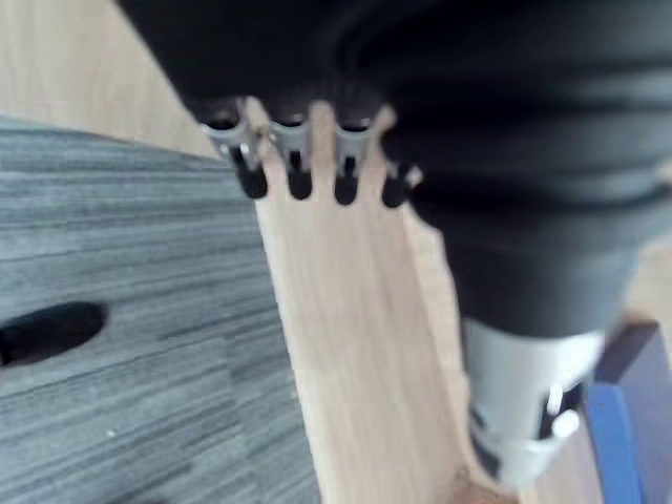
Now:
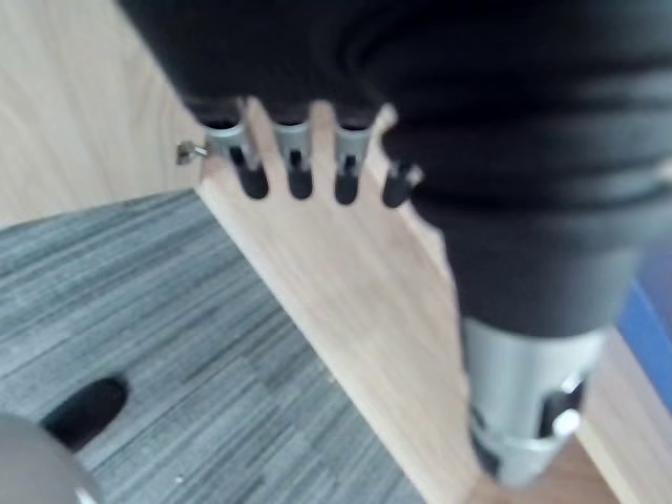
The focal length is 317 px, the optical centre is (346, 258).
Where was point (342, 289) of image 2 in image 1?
[339, 312]
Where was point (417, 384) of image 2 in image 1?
[372, 433]
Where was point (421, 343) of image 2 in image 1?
[390, 395]
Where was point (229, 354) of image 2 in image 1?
[211, 330]
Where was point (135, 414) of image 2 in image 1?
[100, 350]
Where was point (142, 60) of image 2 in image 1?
hidden
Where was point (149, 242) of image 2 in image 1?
[187, 197]
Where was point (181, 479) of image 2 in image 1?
[113, 433]
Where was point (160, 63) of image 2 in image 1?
on the gripper
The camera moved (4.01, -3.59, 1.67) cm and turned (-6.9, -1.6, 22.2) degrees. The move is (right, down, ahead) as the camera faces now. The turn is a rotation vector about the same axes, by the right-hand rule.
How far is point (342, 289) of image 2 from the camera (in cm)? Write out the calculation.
Match in image 1: (339, 312)
Lens distortion: small
Corrected for the turn = (339, 312) rotated by (6.9, 1.6, -22.2) degrees = (361, 271)
Shift in x = 361 - 342 = 19 px
Pixels from centre = 361 - 346 = 15 px
Depth = (focal length * move right - pixels from centre * move ahead) / shift = (317 * 4.01 - 15 * 1.67) / 19 = (1271.17 - 25.05) / 19 = 1246.12 / 19 = 65.6 cm
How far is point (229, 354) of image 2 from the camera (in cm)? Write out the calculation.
Match in image 1: (211, 330)
Lens distortion: small
Corrected for the turn = (211, 330) rotated by (6.9, 1.6, -22.2) degrees = (253, 333)
Shift in x = 253 - 229 = 24 px
Pixels from centre = 253 - 346 = -93 px
Depth = (focal length * move right - pixels from centre * move ahead) / shift = (317 * 4.01 - (-93) * 1.67) / 24 = (1271.17 - (-155.31)) / 24 = 1426.48 / 24 = 59.4 cm
